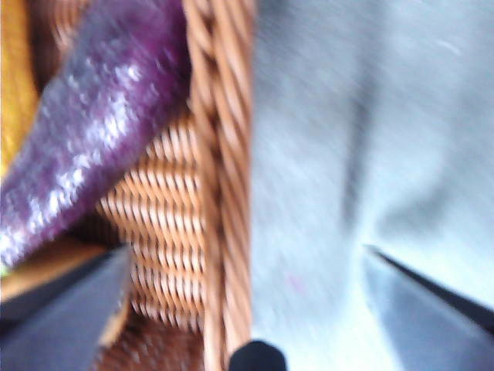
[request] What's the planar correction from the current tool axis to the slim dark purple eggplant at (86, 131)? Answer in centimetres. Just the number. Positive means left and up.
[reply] 6.0, 4.5
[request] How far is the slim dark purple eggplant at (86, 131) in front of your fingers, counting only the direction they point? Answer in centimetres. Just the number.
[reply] 0.9
